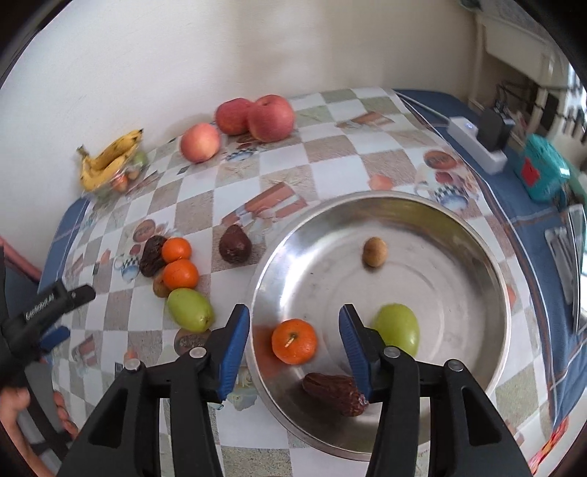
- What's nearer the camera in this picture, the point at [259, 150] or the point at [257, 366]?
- The nearer one is the point at [257, 366].
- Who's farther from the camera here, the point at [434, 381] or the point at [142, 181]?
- It would be the point at [142, 181].
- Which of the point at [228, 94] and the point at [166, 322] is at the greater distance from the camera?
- It's the point at [228, 94].
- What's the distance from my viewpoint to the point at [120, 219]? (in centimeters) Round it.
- Around 34 cm.
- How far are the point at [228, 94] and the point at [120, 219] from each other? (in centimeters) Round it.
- Somewhere around 34 cm.
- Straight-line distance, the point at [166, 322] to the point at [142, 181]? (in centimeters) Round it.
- Just about 33 cm.
